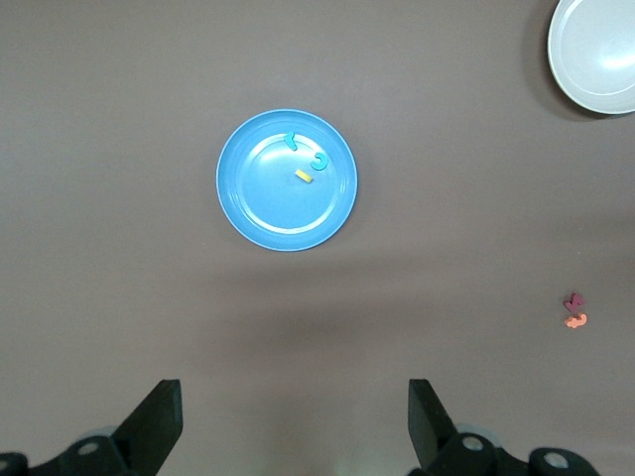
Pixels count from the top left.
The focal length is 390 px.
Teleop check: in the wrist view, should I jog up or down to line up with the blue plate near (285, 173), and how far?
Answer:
12.7 centimeters up.
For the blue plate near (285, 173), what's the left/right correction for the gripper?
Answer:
4.1 centimeters left.
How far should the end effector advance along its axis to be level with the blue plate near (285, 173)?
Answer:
Roughly 40.2 centimeters.
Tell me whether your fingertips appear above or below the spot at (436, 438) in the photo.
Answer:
Above.
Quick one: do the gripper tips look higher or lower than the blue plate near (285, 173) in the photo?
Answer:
Lower.
